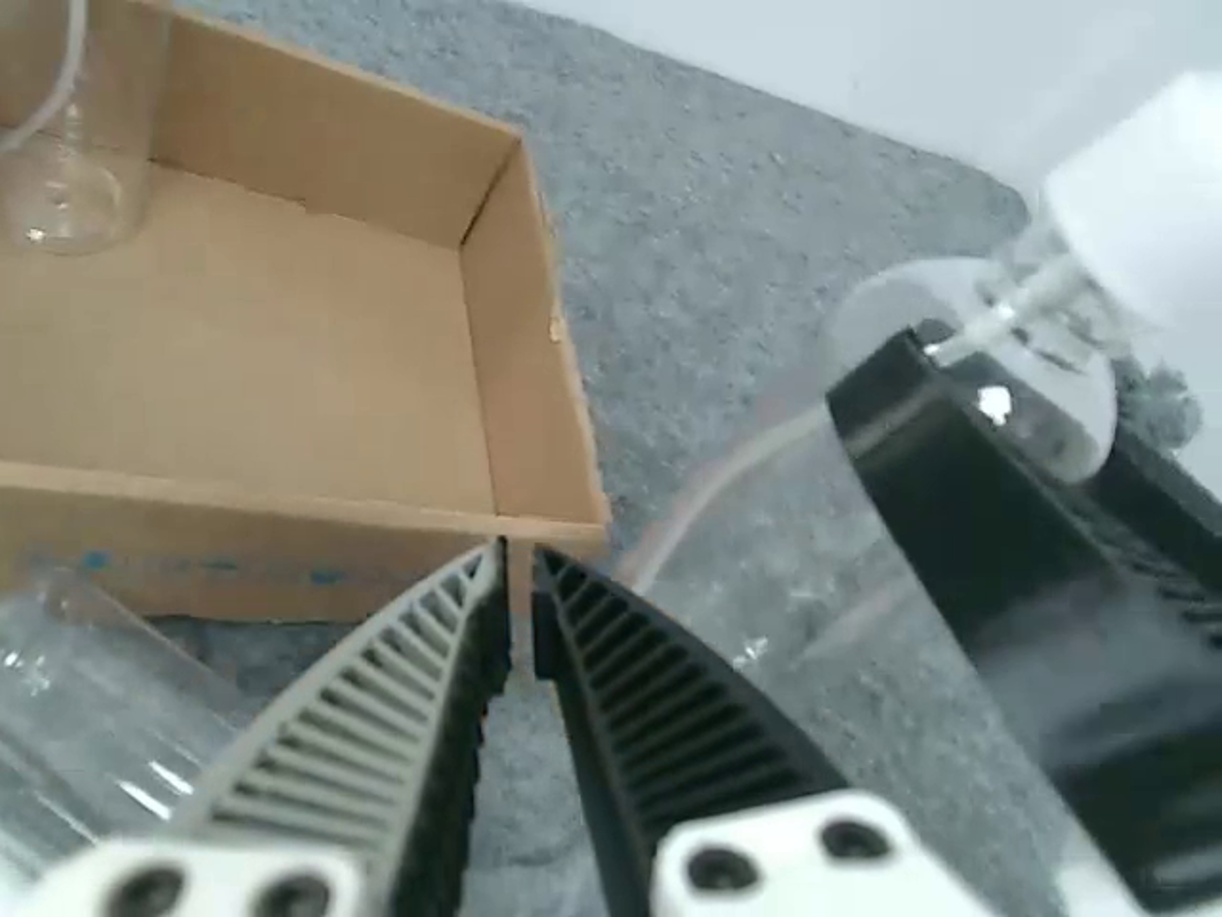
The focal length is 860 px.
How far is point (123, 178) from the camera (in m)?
0.256
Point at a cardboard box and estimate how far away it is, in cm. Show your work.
Position in the image: (294, 396)
Opposite edges: (303, 52), (303, 618)
Size in the image = 618 - 52 = 566 px
Real size ≈ 16.0 cm
Distance = focal length · real size / size in the image = 860 · 16.0 / 566 = 24.3 cm
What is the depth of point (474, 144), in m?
0.283
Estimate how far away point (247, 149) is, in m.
0.268
